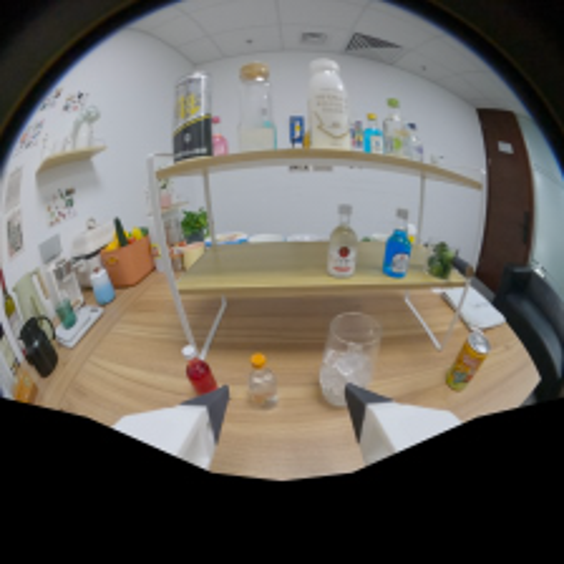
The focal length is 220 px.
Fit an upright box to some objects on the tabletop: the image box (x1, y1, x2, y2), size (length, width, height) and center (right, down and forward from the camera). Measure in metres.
clear bottle with orange cap: [249, 352, 277, 408]; [0.033, 0.029, 0.098]; [-0.026, 0.141, 0.268] m
red liquid bottle: [181, 345, 217, 395]; [0.034, 0.025, 0.098]; [-0.117, 0.137, 0.283] m
glass of ice: [320, 312, 383, 408]; [0.069, 0.066, 0.134]; [0.087, 0.115, 0.268] m

